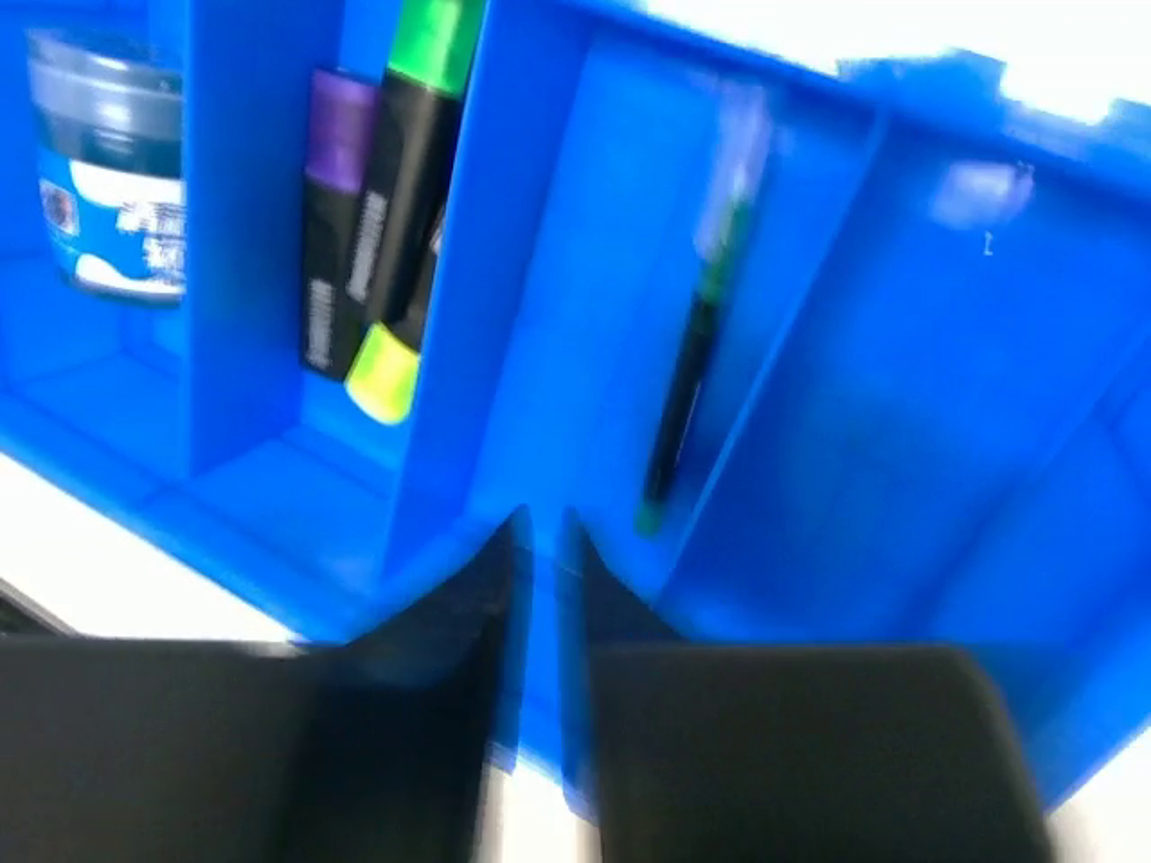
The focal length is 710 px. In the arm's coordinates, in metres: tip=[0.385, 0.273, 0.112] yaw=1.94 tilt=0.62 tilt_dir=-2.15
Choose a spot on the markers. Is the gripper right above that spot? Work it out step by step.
Markers: pixel (387, 200)
Going straight down, the gripper lands at: (663, 397)
Error right in the image ≈ -0.083 m
Error up in the image ≈ 0.058 m
Image right, in the arm's axes = (cos(yaw), sin(yaw)) = (cos(1.94), sin(1.94)) = (-0.361, 0.933)
Image up, in the arm's axes = (-sin(yaw), cos(yaw)) = (-0.933, -0.361)
Move = error right × image right + error up × image up = -0.083 × (-0.361, 0.933) + 0.058 × (-0.933, -0.361) = (-0.024, -0.098) m
Goal = tip + move = (0.385, 0.273) + (-0.024, -0.098) = (0.361, 0.175) m
Length of the move = √((-0.024)² + (-0.098)²) = 0.101 m
Lined up (within 0.02 m)? 0.101 ≥ 0.02, so no
